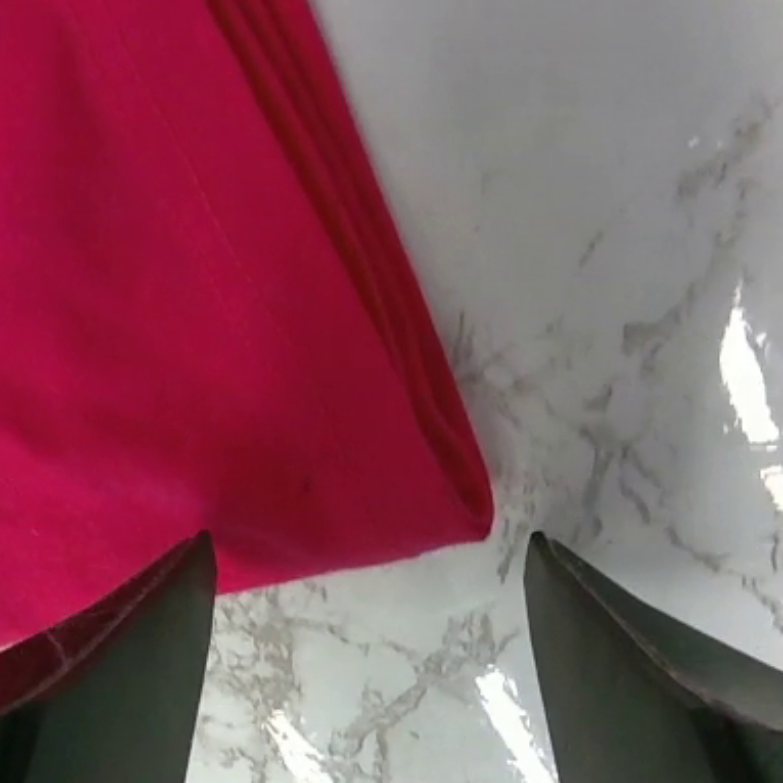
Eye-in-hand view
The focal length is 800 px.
How far are the pincers' tips from the cloth near [76, 293]? [mm] 70
